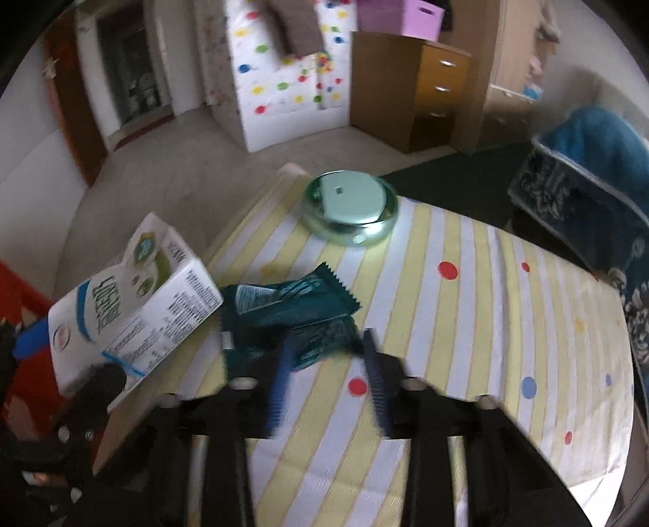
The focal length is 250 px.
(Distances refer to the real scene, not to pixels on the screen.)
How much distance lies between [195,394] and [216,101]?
1.648 meters

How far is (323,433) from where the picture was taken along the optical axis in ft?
0.326

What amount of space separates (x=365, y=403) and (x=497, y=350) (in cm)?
8.6

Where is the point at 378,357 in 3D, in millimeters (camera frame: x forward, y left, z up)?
(93, -20, -32)

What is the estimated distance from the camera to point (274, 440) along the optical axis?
9.7cm

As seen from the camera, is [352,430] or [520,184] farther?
[520,184]

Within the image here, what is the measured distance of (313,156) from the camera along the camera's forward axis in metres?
1.037

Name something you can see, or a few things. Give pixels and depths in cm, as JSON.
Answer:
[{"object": "striped table", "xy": [467, 308], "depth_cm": 13.7}, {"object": "round green dish", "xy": [338, 230], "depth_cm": 15.6}, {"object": "teal wrapper", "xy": [284, 312], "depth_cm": 12.4}]

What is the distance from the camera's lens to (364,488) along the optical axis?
3.24 inches

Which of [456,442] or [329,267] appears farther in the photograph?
[329,267]

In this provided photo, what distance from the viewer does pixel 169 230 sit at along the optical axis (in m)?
0.113

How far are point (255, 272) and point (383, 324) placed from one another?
8.4 centimetres

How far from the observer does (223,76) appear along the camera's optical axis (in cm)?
84.3

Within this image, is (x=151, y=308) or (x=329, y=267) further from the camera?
(x=329, y=267)

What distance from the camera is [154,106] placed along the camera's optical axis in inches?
96.40

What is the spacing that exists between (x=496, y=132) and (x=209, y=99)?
1.829 meters

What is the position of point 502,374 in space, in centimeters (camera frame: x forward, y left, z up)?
(11.1, -10.1, -5.7)

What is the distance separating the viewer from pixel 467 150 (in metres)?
1.080
